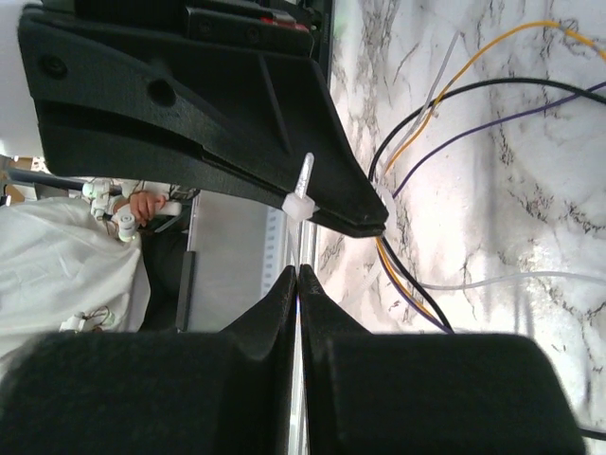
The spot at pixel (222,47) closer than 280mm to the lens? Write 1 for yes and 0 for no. 1
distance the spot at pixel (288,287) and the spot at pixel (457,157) 146mm
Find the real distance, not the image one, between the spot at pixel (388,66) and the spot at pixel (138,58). 218mm
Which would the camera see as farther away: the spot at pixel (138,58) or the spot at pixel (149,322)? the spot at pixel (149,322)
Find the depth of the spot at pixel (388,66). 281mm
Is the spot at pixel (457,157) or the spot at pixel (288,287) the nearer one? the spot at pixel (288,287)
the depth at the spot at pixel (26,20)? 97mm
